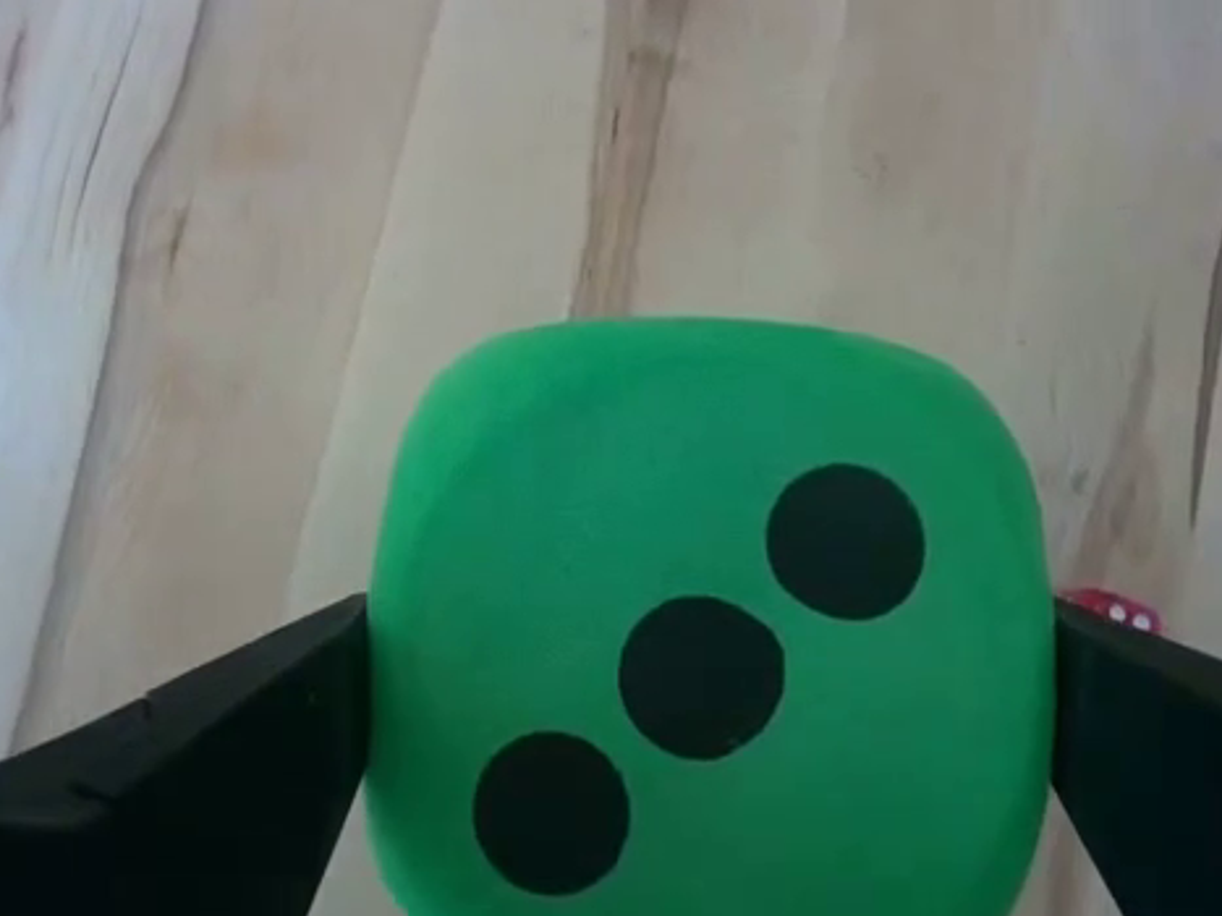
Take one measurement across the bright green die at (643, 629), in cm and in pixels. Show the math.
Physical size ≈ 7.7 cm
Opposite edges: (370, 629), (1050, 629)
Size in the image = 1050 − 370 = 680 px
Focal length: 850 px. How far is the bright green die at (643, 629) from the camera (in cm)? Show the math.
Depth = focal length × physical size ÷ size in the image = 850 × 7.7 ÷ 680 = 9.6 cm
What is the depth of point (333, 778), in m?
0.090
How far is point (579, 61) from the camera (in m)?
0.181
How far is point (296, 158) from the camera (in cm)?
18.2
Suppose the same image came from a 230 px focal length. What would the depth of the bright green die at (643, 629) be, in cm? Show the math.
Depth = focal length × physical size ÷ size in the image = 230 × 7.7 ÷ 680 = 2.6 cm
